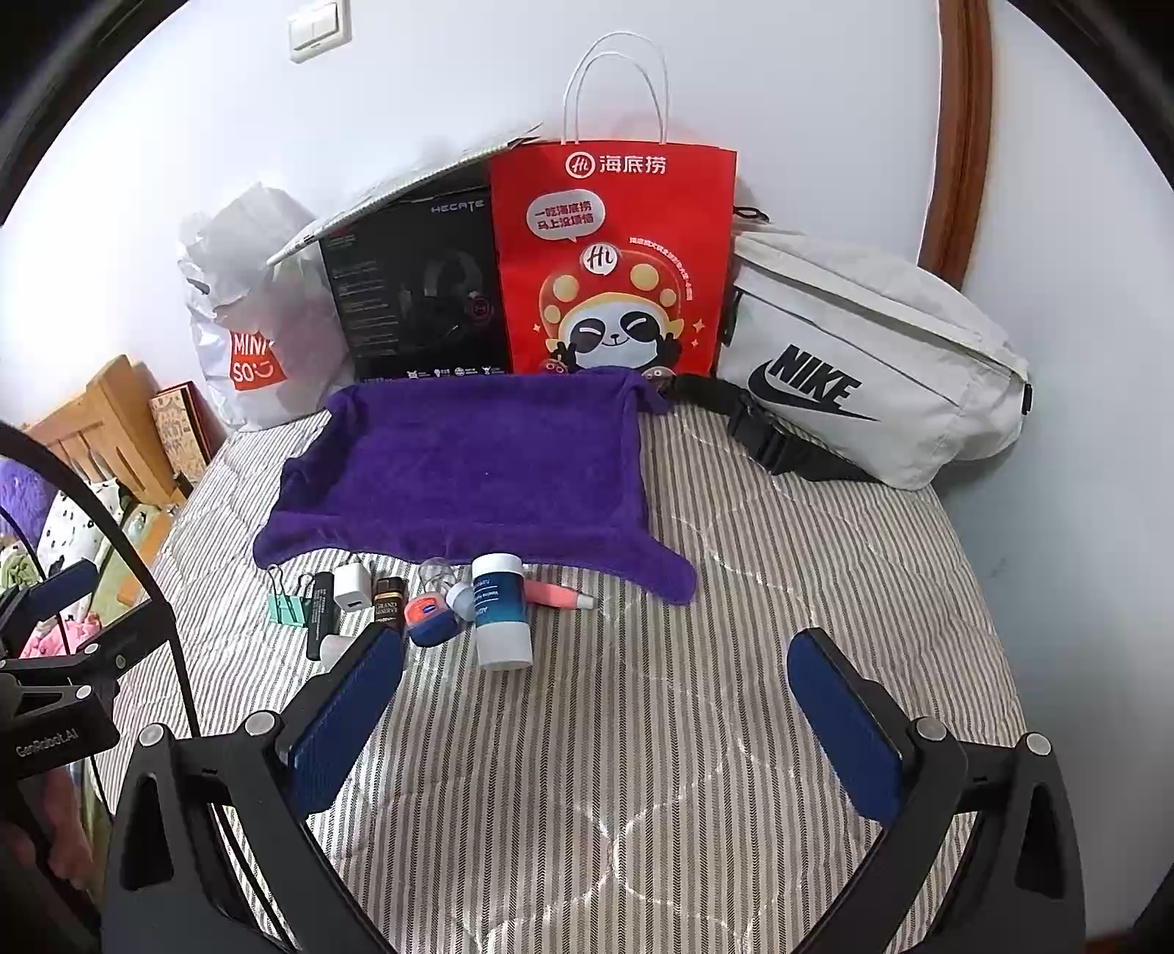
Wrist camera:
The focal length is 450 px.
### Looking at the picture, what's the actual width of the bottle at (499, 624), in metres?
0.034 metres

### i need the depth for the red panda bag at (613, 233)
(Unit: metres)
0.380 metres

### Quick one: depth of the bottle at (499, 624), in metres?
0.276 metres

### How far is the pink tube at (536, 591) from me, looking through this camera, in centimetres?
32.1 centimetres

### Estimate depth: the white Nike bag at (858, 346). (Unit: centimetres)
34.7 centimetres

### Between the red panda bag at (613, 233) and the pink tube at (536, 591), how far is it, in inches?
13.1 inches

